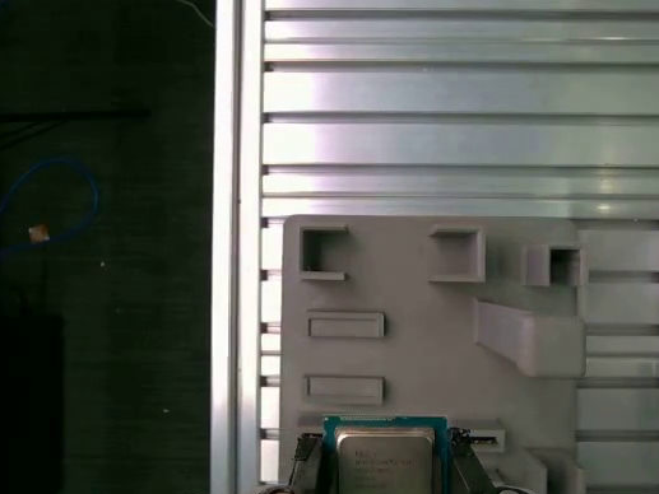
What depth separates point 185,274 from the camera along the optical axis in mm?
1244

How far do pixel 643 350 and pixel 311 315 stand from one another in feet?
0.819

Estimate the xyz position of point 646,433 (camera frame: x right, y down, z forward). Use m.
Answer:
(0.238, 0.140, 0.359)

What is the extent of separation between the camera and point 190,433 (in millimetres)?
1216

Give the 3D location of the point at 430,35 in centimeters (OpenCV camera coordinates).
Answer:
(7.7, -16.2, 38.4)

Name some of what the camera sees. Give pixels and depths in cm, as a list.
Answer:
- grey fixture (420, 317): 36.7 cm
- cpu (385, 486): 14.3 cm
- slatted table (458, 91): 38.0 cm

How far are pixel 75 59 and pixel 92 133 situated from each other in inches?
7.63

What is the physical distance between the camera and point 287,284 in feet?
1.234

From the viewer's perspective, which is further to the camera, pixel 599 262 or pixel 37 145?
pixel 37 145

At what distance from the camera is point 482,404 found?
0.361 metres

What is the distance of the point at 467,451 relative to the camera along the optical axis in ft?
0.443

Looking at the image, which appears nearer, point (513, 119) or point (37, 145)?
point (513, 119)

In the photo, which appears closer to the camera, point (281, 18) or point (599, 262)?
point (599, 262)

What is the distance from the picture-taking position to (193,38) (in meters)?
1.273

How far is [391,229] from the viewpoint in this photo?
372 millimetres

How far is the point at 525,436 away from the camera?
0.358 meters

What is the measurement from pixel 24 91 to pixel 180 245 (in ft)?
1.822

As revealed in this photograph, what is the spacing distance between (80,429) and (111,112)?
770mm
